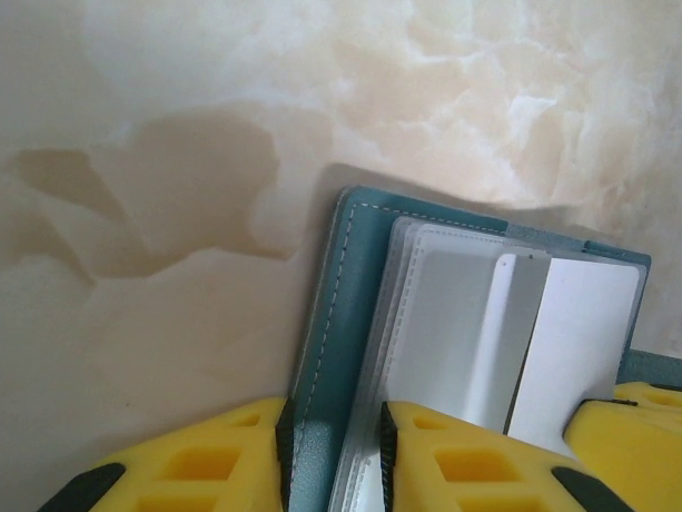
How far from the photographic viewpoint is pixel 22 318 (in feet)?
0.21

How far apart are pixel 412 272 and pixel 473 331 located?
2.9 cm

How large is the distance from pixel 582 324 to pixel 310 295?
105 mm

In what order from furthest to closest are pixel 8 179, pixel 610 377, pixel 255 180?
pixel 610 377
pixel 255 180
pixel 8 179

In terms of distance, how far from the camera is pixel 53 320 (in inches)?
2.59

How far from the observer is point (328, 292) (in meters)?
0.09

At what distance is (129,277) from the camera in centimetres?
7.1

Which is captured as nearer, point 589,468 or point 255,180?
point 255,180

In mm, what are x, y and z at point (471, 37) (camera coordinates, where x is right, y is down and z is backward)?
(31, -51, -103)

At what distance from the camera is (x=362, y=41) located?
86 mm

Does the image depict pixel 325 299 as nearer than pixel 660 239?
Yes

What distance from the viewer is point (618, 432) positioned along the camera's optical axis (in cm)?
12.3

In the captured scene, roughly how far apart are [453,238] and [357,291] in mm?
26

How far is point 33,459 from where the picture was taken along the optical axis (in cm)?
6.8

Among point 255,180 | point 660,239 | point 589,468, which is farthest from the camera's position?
point 660,239

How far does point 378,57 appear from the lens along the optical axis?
89 millimetres

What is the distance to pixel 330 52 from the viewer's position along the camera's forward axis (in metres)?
0.08

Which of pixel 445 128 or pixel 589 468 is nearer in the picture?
pixel 445 128

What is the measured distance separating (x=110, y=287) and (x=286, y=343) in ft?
0.12

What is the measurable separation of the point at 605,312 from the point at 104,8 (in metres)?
0.17

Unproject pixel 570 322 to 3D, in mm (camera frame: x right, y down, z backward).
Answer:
(75, 22, -142)

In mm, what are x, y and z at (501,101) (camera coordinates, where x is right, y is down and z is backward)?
(42, -40, -114)
